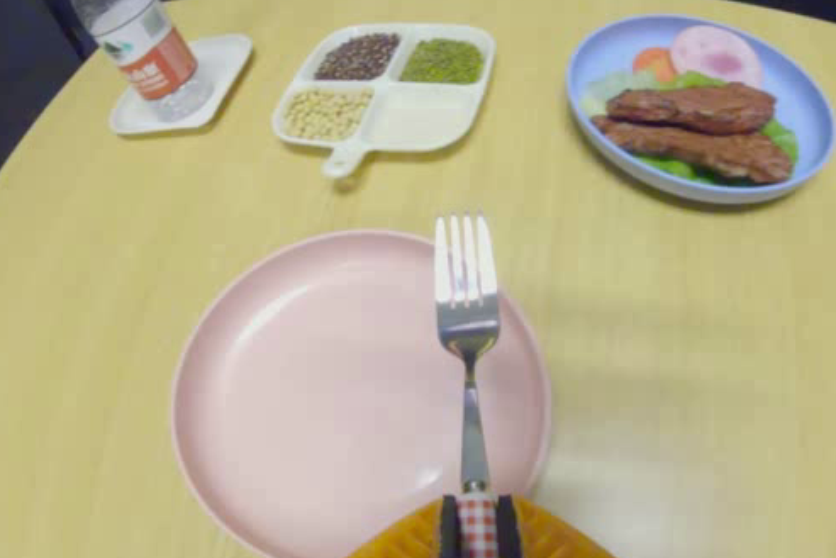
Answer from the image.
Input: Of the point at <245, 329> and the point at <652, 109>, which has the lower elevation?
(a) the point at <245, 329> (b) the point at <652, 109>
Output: (a)
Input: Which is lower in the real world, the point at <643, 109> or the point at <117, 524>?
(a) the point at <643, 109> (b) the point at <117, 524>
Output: (b)
